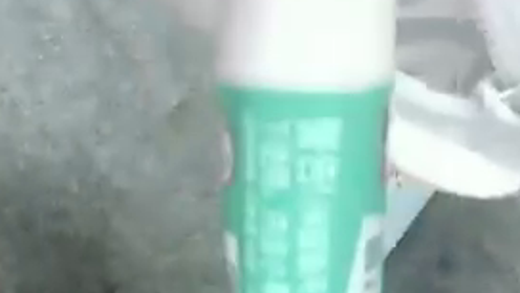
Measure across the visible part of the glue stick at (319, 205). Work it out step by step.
True size ~ 2.1 cm
Edges: (228, 204), (384, 207)
Size in the image = sqrt((384 - 228)**2 + (207 - 204)**2) = 156 px
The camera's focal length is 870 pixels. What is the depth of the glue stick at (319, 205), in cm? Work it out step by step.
Distance from the camera = focal length * true size / size in the image = 870 * 2.1 / 156 = 11.7 cm
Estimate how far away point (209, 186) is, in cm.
26.9
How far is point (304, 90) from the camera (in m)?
0.107
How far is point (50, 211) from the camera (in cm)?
26.7
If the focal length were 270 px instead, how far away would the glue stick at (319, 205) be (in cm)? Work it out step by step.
Distance from the camera = focal length * true size / size in the image = 270 * 2.1 / 156 = 3.6 cm
